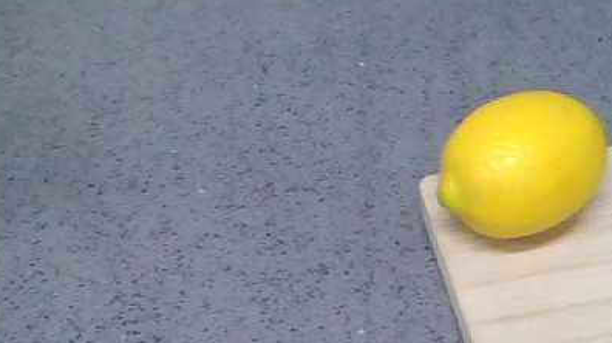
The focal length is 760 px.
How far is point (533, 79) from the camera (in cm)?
49.3
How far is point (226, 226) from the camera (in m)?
0.42
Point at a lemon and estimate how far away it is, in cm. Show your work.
Position in the image: (524, 158)
Edge pixels: (441, 164), (605, 164)
Apparent span = 605 - 441 = 164 px
Physical span ~ 7.5 cm
Depth = focal length * physical span / apparent span = 760 * 7.5 / 164 = 34.8 cm
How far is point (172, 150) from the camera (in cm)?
45.9
